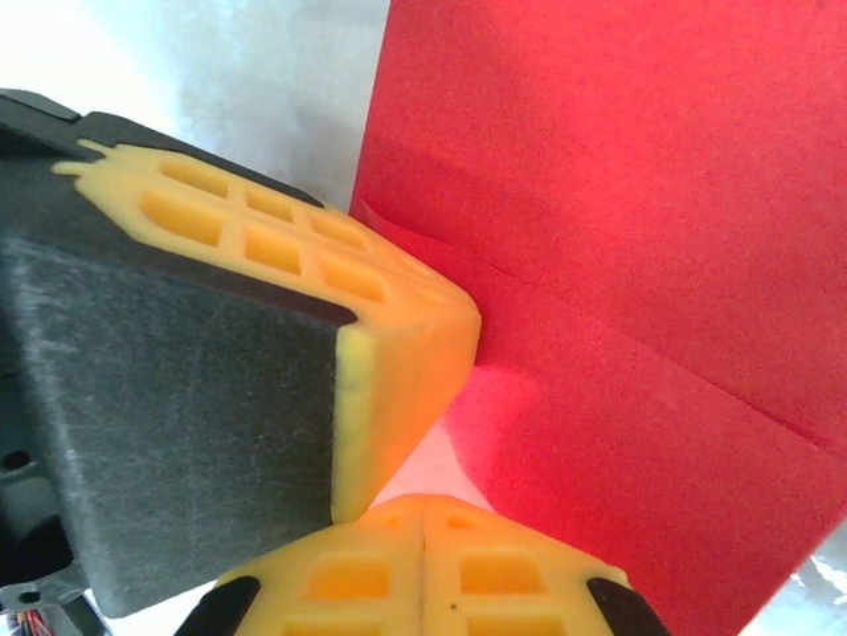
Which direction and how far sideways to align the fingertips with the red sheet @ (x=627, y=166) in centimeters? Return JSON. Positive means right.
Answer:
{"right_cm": 2.9}
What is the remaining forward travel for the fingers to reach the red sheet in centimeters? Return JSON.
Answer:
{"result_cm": 0.9}
